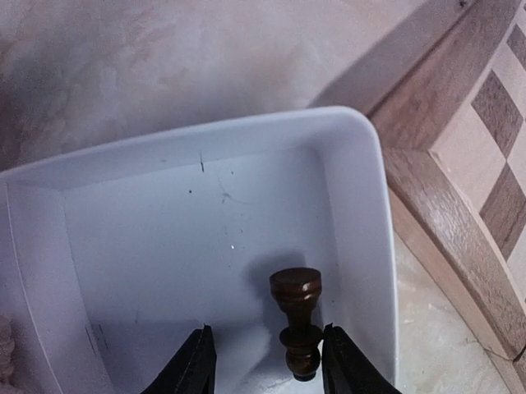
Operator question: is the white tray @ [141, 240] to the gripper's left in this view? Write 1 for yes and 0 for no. 1
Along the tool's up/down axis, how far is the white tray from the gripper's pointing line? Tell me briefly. About 3 cm up.
